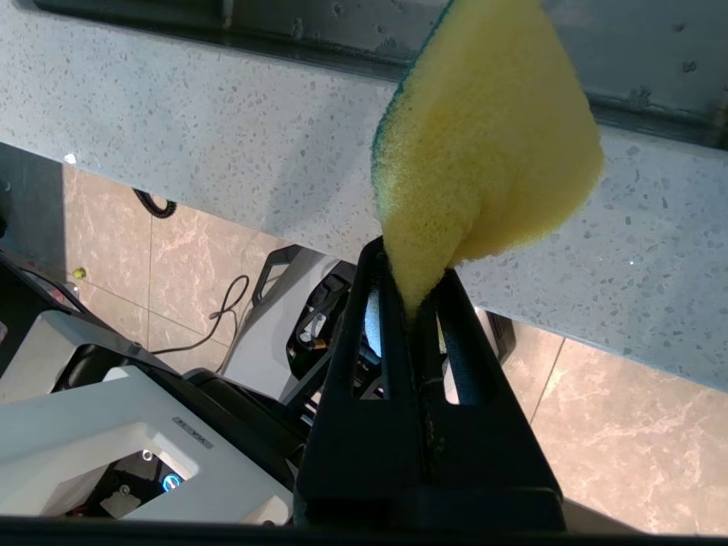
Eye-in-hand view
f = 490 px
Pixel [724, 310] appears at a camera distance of 8.5 inches.
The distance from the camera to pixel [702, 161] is 8.1 inches.
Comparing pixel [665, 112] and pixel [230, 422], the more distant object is pixel [230, 422].
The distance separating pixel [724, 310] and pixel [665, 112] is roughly 8.5 inches.
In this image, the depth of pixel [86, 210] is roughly 64.9 inches.
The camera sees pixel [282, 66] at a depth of 10.6 inches.
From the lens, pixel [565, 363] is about 45.0 inches away.
